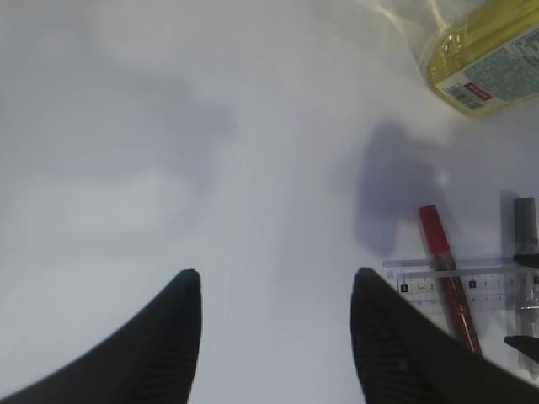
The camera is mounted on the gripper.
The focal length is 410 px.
Input: Operator question: is the yellow bottle on the right of the gripper?
Output: yes
Input: How far does the arm still need to advance before the fingertips are even with the ruler? No need to be exact. Don't use digits.
Output: six inches
Input: So is the ruler left of the fingers, or right of them?
Output: right
Input: The yellow bottle relative to the end effector axis, up/down, as seen from the wrist camera? No need to be exact. Don't use digits.
Output: up: two inches
Input: Given the gripper's current pointing direction, how far ahead of the fingertips is the yellow bottle? No need to be exact. Don't use digits.
Output: six inches
